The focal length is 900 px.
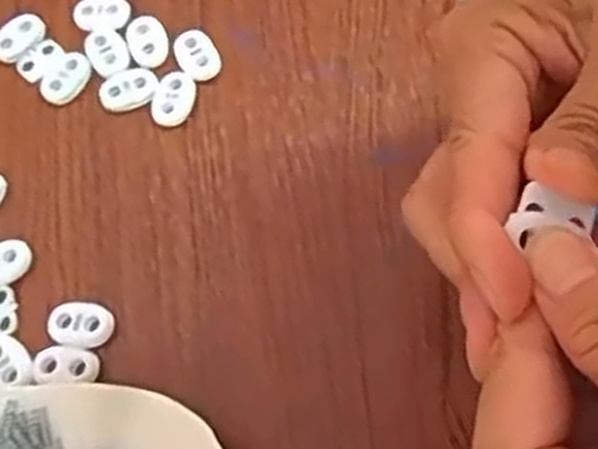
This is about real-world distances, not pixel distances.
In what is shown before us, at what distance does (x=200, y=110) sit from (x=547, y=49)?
16.0 cm

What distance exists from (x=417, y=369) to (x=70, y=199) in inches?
5.76

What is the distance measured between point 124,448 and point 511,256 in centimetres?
14.9

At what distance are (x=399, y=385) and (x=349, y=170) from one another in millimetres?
81

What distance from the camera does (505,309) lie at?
202mm

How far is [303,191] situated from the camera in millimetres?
332

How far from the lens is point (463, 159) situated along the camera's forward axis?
21.7cm

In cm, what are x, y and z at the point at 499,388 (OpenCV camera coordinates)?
(4.4, 3.6, 19.7)

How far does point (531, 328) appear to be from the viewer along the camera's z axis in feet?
0.658

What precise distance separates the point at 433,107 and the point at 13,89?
16.8 centimetres

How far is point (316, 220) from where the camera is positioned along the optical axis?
326mm

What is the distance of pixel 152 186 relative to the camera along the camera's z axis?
1.132 feet

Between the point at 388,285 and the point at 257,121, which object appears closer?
the point at 388,285

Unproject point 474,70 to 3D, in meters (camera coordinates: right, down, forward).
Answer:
(0.046, -0.040, 0.228)

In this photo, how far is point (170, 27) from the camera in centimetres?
37.1

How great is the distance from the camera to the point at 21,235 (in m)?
0.345

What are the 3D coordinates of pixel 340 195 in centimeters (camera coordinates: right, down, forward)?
(1.5, -1.1, 32.8)

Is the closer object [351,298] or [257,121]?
[351,298]

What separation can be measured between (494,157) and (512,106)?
1.6 cm

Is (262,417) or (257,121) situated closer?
(262,417)

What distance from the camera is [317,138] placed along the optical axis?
33.9cm
